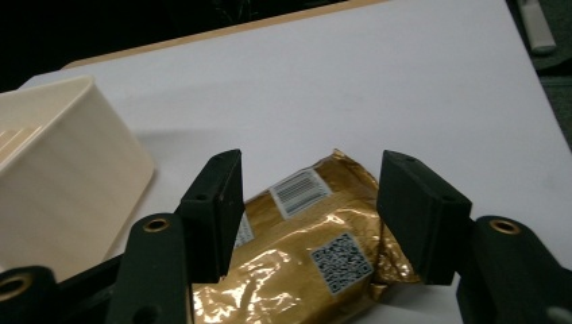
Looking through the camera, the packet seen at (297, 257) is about 141 mm away.
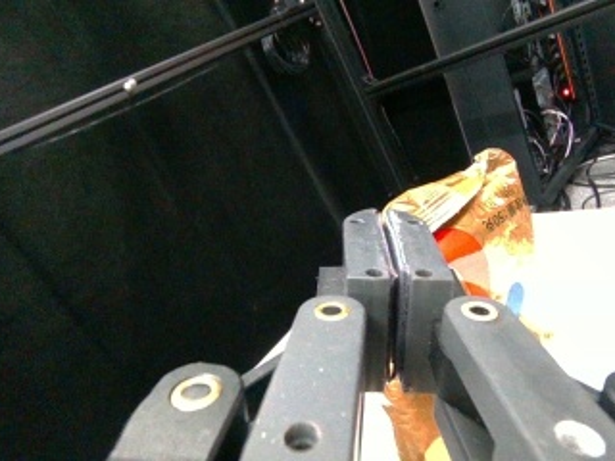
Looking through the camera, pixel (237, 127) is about 1180 mm away.
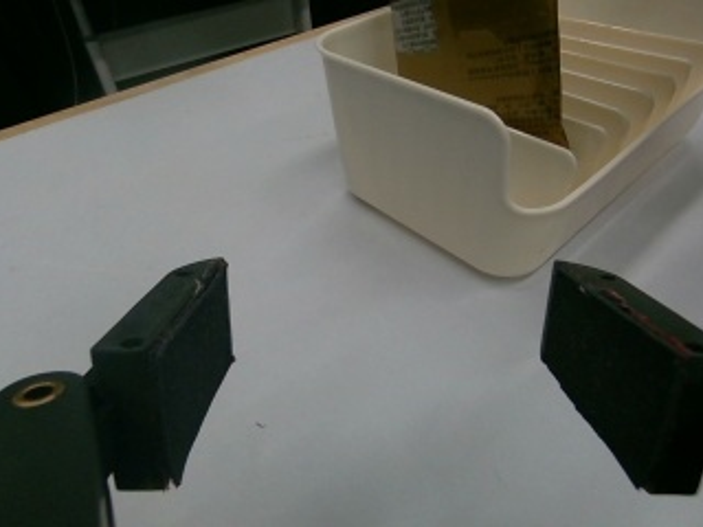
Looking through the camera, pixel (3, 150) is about 371 mm away.
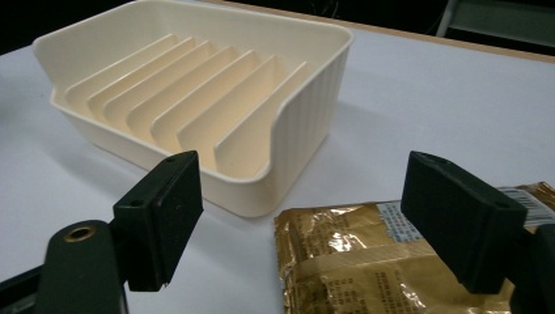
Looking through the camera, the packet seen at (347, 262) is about 154 mm away.
